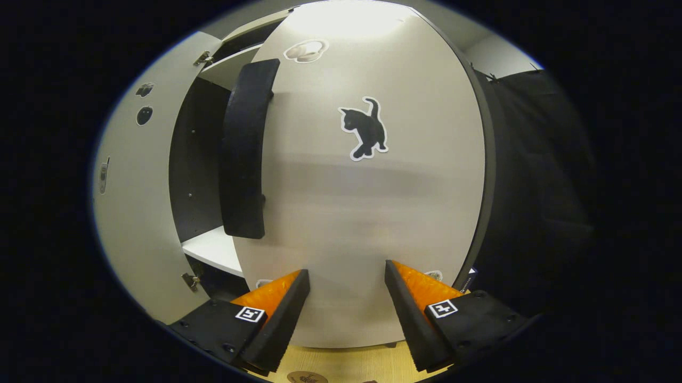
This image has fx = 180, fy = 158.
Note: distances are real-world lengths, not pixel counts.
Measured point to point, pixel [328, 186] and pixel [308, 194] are two centimetres apart.
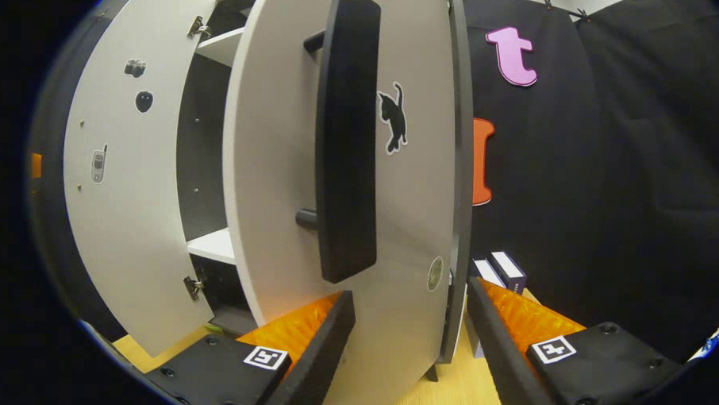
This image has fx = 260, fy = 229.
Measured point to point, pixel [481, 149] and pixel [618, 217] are fifty-nine centimetres apart.
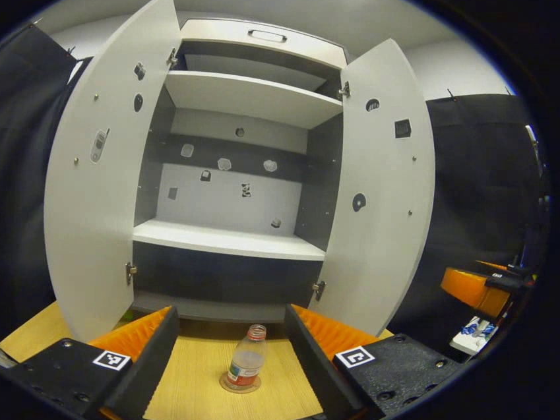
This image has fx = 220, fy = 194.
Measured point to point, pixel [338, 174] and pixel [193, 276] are fifty-four centimetres apart.
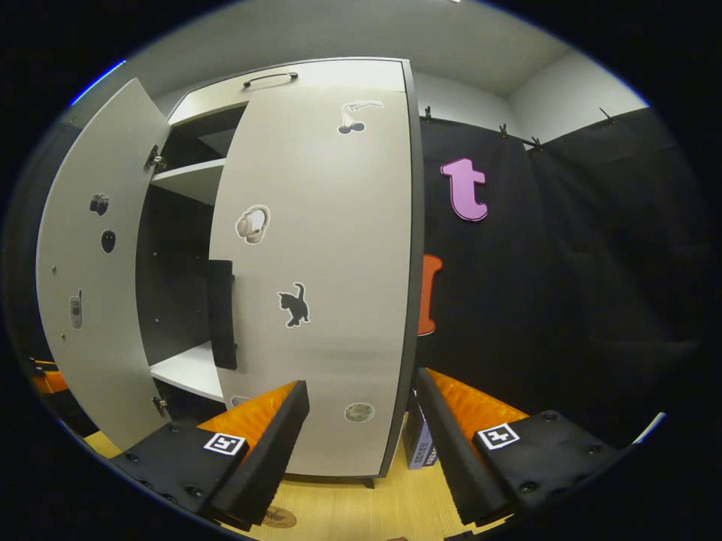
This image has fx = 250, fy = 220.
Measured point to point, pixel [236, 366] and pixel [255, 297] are ten centimetres apart.
